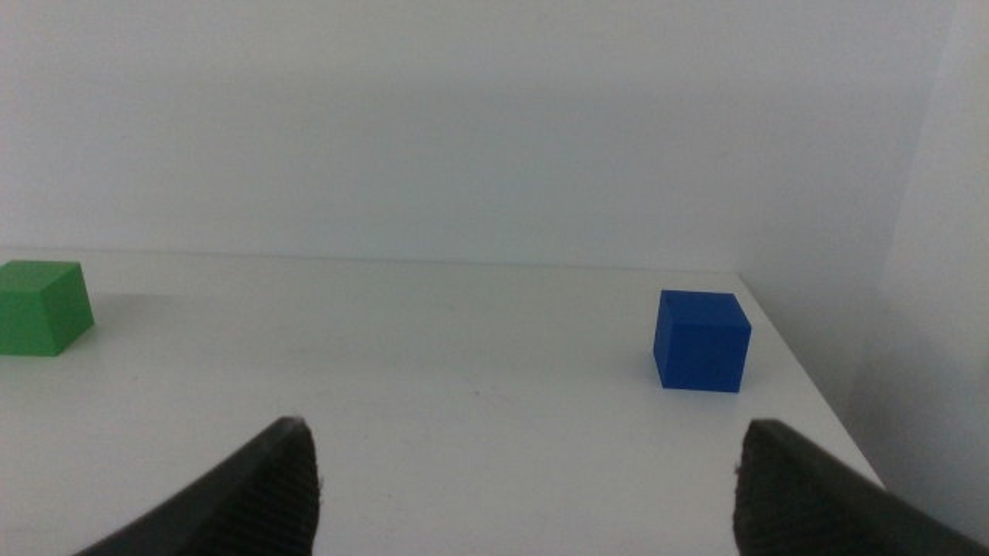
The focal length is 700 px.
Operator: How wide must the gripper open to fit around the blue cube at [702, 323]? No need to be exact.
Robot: around 6 cm
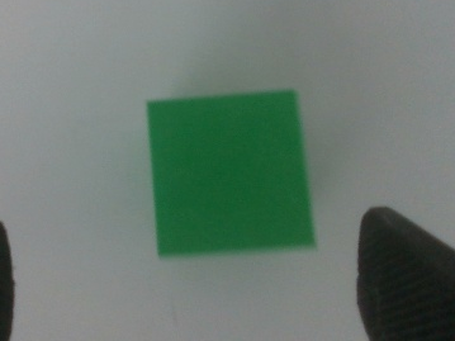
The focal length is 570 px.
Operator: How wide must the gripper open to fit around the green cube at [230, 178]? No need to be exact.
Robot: around 5 cm
